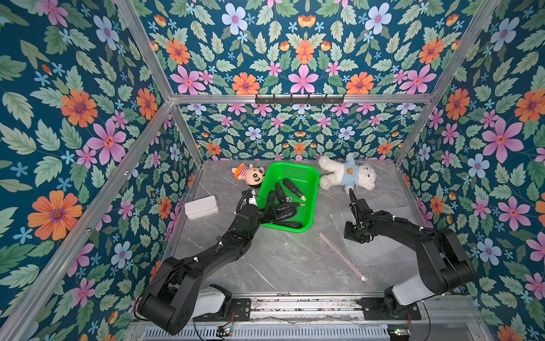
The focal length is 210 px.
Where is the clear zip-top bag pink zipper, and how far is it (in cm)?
(348, 260), 86.1 cm
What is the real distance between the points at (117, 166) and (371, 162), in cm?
119.4
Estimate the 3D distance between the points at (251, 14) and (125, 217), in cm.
82.8
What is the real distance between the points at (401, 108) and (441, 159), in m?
0.30
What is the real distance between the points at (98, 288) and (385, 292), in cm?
89.7
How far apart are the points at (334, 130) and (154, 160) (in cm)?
86.3
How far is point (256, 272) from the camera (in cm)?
84.2
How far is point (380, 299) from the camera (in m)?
0.76
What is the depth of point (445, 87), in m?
0.89
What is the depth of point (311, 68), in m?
0.86
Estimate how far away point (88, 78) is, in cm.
59.5
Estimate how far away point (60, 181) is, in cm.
51.8
